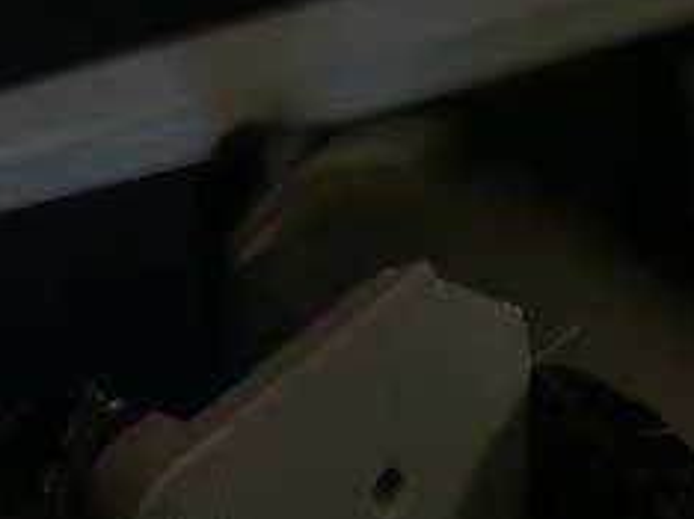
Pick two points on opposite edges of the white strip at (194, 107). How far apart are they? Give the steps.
Physical span ≈ 5.6 cm
Edge pixels: (176, 42), (207, 151)
Apparent span = √((207 - 176)² + (151 - 42)²) = 113 px
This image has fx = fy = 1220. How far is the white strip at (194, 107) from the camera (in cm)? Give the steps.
Distance from the camera = focal length · physical span / apparent span = 1220 · 5.6 / 113 = 60.5 cm
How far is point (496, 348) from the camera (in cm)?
10.2
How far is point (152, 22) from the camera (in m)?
0.605
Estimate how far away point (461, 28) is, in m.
0.612
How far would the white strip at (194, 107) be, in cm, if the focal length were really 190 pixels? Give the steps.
Distance from the camera = focal length · physical span / apparent span = 190 · 5.6 / 113 = 9.4 cm
